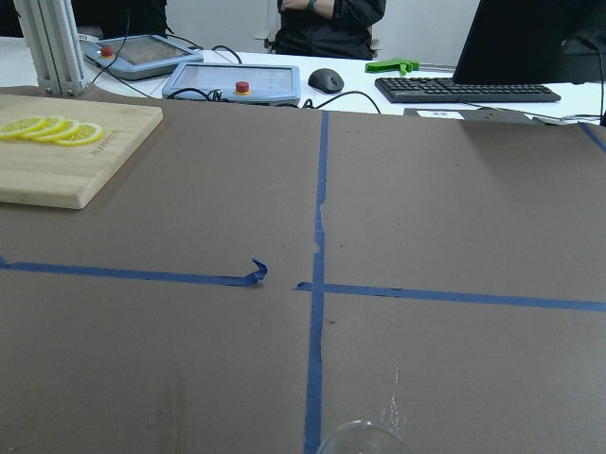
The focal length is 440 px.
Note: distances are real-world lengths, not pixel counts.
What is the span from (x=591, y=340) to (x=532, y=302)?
4.9cm

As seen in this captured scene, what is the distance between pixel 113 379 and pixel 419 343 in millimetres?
214

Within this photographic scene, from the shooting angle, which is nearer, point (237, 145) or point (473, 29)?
point (237, 145)

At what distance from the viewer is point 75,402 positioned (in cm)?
27.1

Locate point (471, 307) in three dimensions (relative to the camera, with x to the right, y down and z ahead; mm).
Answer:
(136, 67, 357)

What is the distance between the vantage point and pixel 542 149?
0.613 metres

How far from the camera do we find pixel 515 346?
32.7 centimetres

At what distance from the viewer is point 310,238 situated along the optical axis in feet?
1.376

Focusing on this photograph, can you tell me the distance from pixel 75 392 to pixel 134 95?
0.843 metres

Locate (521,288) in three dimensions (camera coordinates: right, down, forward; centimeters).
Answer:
(18.8, 5.5, 37.9)

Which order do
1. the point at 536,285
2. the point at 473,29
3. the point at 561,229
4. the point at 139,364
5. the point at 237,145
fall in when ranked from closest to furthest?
the point at 139,364, the point at 536,285, the point at 561,229, the point at 237,145, the point at 473,29

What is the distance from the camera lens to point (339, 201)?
1.560ft

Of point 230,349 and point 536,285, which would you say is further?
point 536,285

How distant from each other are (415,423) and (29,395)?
0.791 feet

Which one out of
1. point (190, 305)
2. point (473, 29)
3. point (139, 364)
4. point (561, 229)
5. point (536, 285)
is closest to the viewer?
point (139, 364)

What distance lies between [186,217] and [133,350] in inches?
6.42

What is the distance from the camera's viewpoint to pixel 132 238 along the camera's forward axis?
0.404 m

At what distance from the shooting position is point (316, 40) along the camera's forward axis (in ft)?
5.902

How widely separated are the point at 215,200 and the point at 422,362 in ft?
0.870

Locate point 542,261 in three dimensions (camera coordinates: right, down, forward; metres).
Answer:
(0.223, 0.034, 0.411)

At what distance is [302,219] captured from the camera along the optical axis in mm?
445

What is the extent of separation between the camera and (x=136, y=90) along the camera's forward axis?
3.221 ft

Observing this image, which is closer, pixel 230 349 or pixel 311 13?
pixel 230 349
